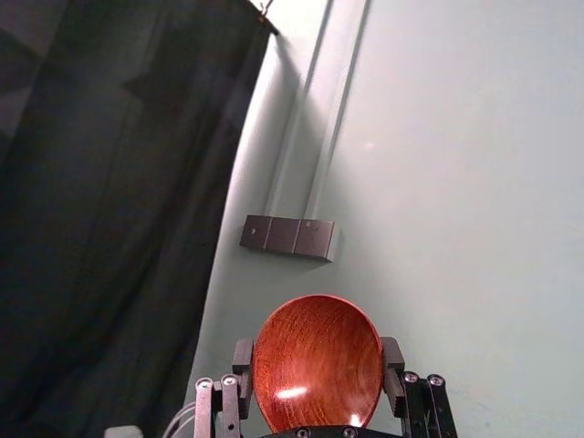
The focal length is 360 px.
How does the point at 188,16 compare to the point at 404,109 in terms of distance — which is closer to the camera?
the point at 404,109

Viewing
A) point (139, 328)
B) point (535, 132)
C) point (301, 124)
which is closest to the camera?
point (535, 132)

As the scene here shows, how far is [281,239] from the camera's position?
918 millimetres

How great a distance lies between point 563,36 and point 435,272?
1.802 feet

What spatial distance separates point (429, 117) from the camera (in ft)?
2.731

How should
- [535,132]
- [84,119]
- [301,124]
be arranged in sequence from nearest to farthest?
1. [535,132]
2. [84,119]
3. [301,124]

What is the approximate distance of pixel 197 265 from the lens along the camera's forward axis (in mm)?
1012

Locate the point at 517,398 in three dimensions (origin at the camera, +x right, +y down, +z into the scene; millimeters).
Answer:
(380, 300, 597)

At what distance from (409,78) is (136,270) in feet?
2.775

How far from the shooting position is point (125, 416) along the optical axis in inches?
34.09

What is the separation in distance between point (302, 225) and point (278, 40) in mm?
695

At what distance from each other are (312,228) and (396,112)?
35.3 cm

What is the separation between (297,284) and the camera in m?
0.882

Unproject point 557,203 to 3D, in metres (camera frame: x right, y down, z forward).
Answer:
(0.487, -0.031, 0.650)

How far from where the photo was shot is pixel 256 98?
1.177 metres

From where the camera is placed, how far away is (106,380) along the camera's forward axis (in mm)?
873

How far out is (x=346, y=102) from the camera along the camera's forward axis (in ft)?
3.227

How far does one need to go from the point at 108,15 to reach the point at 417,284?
3.194ft

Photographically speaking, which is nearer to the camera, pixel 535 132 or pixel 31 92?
pixel 535 132

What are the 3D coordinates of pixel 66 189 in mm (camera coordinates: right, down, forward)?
(-521, -71, 824)

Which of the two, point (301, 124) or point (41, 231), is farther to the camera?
point (301, 124)

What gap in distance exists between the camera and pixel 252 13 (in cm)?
121.1

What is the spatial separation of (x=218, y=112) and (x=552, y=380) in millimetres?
1033
